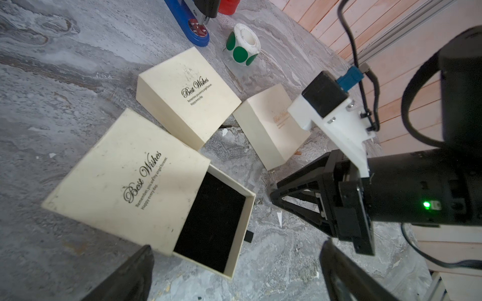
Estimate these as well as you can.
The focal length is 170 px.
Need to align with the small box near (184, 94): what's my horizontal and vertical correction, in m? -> 0.050 m left and 0.062 m up
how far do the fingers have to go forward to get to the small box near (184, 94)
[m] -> 0.108 m
